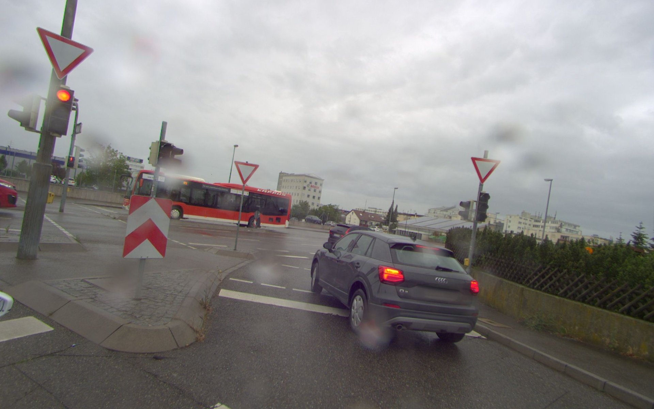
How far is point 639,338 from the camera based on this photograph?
568 cm

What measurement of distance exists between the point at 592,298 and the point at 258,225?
906 inches

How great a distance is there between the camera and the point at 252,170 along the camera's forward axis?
1133 centimetres

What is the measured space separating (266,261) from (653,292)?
30.3ft

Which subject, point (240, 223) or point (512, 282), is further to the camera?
point (240, 223)

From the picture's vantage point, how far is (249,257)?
10.9 meters

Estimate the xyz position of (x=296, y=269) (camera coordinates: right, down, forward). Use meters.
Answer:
(-1.00, 1.68, 10.60)

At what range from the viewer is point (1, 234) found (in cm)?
760

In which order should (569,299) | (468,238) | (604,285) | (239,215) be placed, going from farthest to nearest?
(239,215) → (468,238) → (569,299) → (604,285)

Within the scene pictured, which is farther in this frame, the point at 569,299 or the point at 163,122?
the point at 163,122

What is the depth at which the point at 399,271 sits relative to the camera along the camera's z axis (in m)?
4.46

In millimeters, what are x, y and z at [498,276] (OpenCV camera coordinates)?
(4823, 1718, 9563)

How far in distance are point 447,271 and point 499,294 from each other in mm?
5287

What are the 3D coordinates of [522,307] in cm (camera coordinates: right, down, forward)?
(454, 212, 788)

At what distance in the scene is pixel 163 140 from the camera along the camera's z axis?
826cm

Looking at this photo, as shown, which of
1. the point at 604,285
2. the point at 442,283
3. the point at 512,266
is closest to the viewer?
the point at 442,283

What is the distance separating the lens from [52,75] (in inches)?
239

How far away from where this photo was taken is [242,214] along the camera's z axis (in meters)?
25.9

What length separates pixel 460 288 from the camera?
4.52 m

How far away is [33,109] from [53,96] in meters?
0.39

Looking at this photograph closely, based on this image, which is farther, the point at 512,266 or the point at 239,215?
the point at 239,215

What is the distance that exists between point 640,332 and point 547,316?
5.40 ft

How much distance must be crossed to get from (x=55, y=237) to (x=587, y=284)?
12.1 metres
